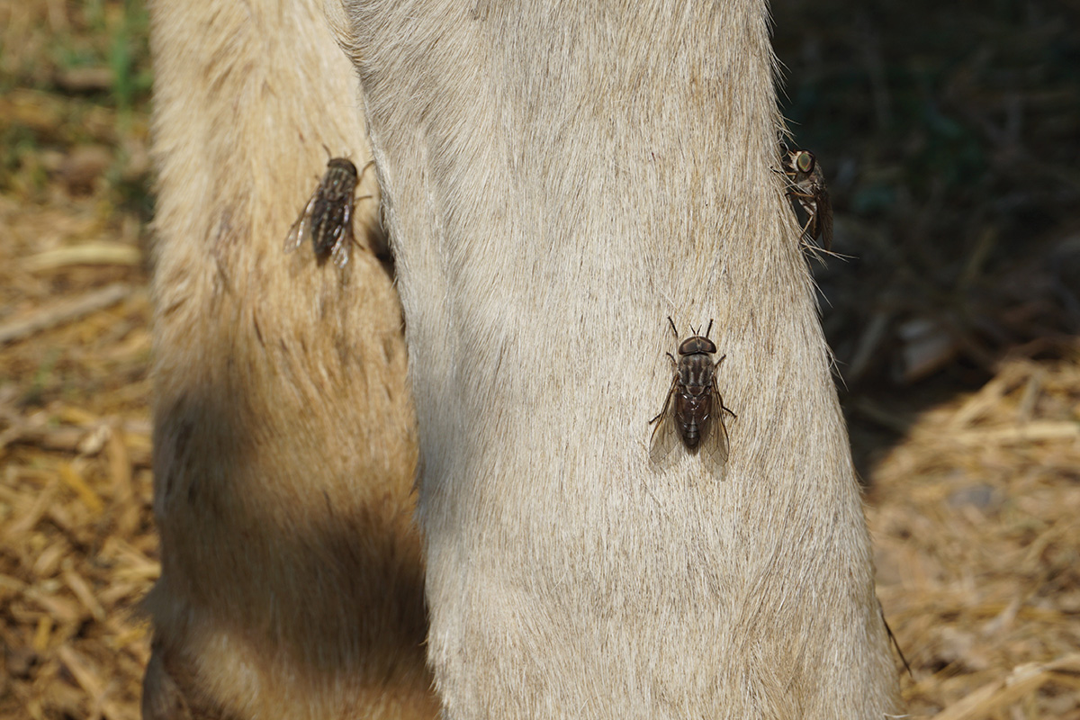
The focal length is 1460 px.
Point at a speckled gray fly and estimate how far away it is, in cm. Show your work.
Location: (692, 401)
Endpoints: (689, 449), (708, 320)
Apparent size = √((708 - 689)² + (449 - 320)²) = 130 px
Actual size ≈ 1.9 cm
Depth = focal length × actual size / apparent size = 1460 × 1.9 / 130 = 21.3 cm
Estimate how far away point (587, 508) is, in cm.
21.6
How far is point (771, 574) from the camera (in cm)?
21.7
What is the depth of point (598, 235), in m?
0.219
